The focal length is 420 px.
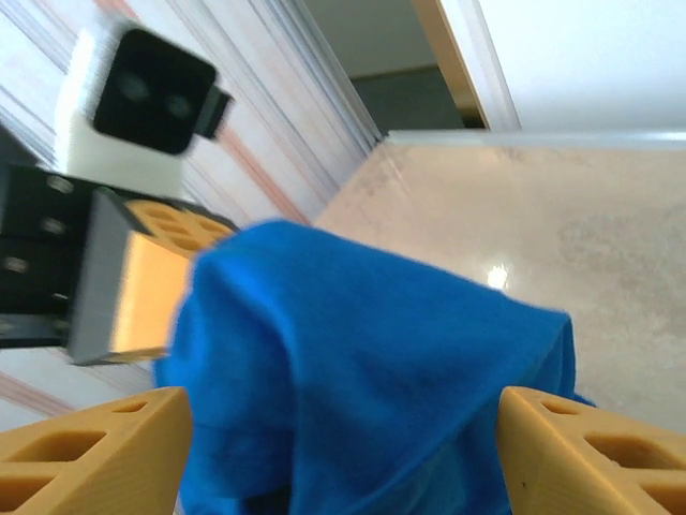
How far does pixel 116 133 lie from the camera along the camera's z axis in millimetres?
161

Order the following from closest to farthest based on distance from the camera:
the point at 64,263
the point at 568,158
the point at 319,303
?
1. the point at 319,303
2. the point at 64,263
3. the point at 568,158

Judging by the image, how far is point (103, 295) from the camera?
0.13 meters

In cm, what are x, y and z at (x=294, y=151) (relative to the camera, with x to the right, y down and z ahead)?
(-9.3, -20.6, 84.6)

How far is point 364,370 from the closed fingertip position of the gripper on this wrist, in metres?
0.009

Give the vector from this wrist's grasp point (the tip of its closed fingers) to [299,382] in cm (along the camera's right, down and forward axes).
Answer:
(-1.0, -0.6, 0.0)

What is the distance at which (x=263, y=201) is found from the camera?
827 millimetres

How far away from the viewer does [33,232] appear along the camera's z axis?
0.14m

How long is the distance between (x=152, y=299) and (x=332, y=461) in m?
0.07

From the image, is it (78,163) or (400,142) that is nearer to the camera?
(78,163)

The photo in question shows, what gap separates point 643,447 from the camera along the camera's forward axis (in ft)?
0.23

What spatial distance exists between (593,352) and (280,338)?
40.4 cm

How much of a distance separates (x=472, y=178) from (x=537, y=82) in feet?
0.62

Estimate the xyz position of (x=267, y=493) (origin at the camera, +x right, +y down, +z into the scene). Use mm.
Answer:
(-18, 60, 105)

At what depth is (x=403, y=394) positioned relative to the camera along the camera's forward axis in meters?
0.10

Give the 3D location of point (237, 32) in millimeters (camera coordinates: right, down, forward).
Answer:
(-178, -384, 726)

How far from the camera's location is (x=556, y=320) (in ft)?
0.38

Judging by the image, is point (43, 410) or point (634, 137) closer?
point (634, 137)

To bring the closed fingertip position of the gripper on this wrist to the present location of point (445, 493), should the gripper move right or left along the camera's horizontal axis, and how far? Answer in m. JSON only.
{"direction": "right", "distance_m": 0.025}

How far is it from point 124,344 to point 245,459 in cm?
4.8

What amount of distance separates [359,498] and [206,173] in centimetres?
73.0

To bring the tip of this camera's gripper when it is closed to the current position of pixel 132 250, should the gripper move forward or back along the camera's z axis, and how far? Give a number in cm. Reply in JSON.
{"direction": "forward", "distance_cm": 2.8}

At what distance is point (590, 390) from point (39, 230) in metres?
0.43

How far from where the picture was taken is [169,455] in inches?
3.34

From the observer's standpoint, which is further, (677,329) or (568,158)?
(568,158)

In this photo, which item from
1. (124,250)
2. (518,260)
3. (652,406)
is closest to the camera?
(124,250)

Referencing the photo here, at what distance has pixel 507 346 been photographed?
0.349 ft
